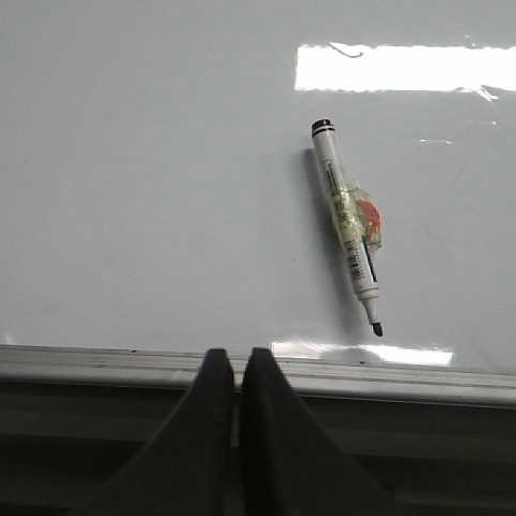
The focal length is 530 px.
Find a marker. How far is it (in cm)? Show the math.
Pixel: (339, 188)
Edge pixels: (323, 119), (381, 335)
Size in pixels = √((381 - 323)² + (335 - 119)²) = 224 px
Actual size ≈ 13.6 cm
Depth = focal length × actual size / size in pixels = 530 × 13.6 / 224 = 32.2 cm
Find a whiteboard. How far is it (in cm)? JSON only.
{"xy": [106, 183], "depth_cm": 34.7}
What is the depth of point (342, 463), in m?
0.073
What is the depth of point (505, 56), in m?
0.373
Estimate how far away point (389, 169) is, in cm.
35.1
